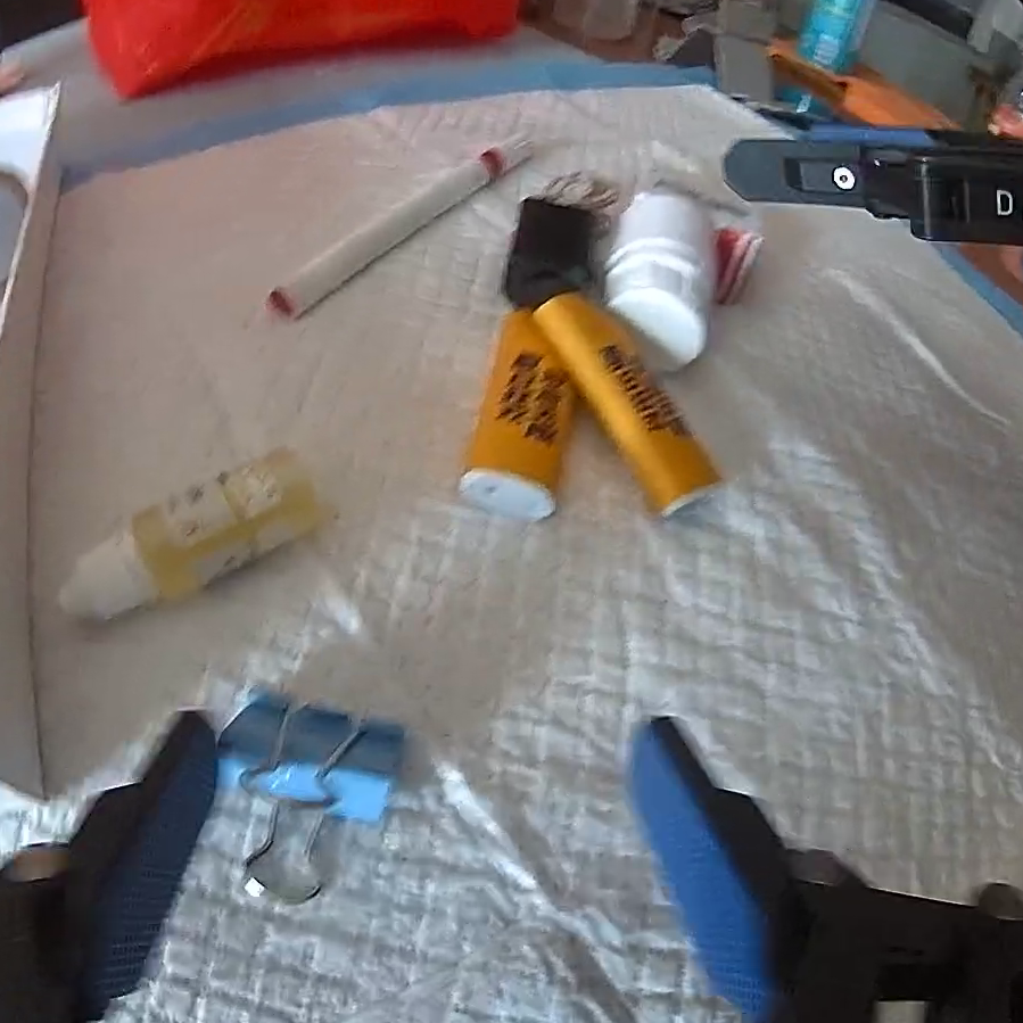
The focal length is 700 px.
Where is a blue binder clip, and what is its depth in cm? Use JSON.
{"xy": [313, 768], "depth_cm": 12.1}
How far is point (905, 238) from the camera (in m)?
0.311
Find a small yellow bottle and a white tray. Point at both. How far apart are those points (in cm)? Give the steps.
Small yellow bottle: at (205, 535), depth ≈ 14.3 cm
White tray: at (14, 448), depth ≈ 15.2 cm
Difference across the image ≈ 6.0 cm
Depth difference = 15.2 − 14.3 = 0.9 cm
Total distance = √(difference across the image² + depth difference²) = √(6.0² + 0.9²) = 6.1 cm
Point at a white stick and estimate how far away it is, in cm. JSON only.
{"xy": [399, 227], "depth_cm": 23.0}
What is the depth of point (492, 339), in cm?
20.9
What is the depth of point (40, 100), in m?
0.231
